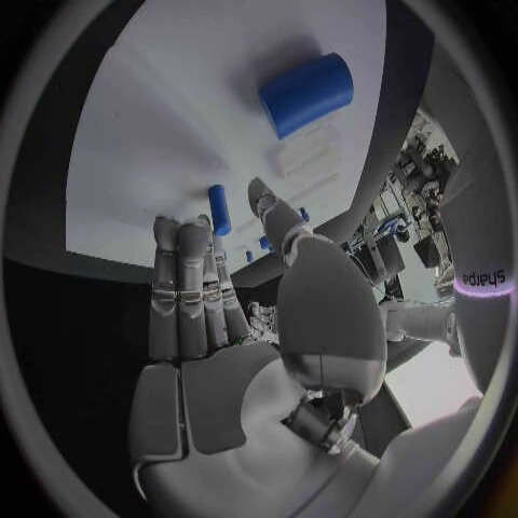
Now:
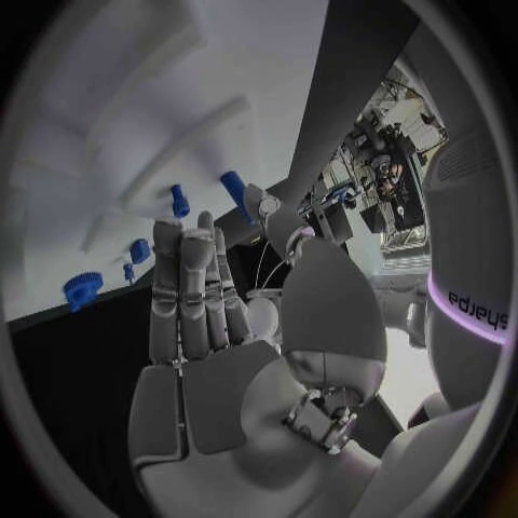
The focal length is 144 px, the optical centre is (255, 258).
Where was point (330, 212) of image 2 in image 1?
[382, 244]
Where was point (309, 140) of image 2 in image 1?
[362, 187]
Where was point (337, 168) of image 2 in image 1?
[387, 200]
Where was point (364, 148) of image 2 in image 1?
[413, 176]
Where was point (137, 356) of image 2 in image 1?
hidden
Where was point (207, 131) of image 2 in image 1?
[322, 186]
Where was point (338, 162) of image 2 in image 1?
[388, 193]
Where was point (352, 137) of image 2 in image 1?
[400, 166]
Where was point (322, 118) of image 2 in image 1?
[369, 174]
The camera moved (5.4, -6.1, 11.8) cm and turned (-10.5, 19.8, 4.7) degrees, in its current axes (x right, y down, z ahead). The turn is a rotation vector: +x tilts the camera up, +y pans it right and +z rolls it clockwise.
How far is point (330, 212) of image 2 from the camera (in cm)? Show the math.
In image 1: (382, 244)
Lens distortion: too large to triangulate
Depth ≈ 119.7 cm
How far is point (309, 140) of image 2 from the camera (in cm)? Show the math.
In image 1: (362, 187)
Lens distortion: too large to triangulate
Depth ≈ 14.9 cm
